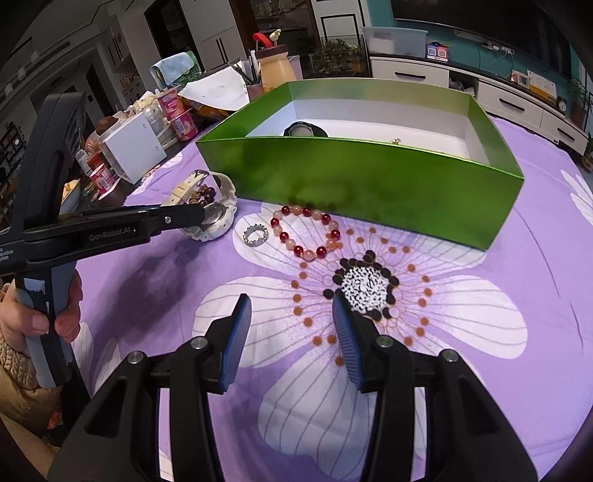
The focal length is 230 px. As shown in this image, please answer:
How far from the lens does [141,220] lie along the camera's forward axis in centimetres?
11.4

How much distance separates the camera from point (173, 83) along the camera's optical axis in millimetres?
456

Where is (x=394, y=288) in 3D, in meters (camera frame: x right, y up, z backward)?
(0.069, -0.032, -0.142)

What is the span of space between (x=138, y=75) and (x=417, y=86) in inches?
155.52

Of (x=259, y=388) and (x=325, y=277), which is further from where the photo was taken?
(x=325, y=277)

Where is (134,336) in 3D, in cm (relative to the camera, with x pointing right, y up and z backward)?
(-14.5, -8.7, -15.8)

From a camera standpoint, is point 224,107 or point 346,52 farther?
point 346,52

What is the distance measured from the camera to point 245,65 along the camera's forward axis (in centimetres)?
39.3

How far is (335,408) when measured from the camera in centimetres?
10.3

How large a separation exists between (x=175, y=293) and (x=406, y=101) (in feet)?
1.167

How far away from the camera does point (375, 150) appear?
5.03 inches

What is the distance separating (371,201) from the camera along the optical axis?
16.2 cm

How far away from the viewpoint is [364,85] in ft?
0.822

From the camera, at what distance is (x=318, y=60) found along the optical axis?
1.481 m

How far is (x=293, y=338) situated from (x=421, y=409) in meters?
0.095

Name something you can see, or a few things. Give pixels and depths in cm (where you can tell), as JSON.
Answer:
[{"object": "watch", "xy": [222, 222], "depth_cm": 20.1}, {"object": "long white cabinet", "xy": [500, 93]}]

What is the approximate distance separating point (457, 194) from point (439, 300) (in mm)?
72

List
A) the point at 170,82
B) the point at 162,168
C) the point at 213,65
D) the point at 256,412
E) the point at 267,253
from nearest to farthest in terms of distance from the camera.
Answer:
the point at 256,412, the point at 267,253, the point at 162,168, the point at 170,82, the point at 213,65
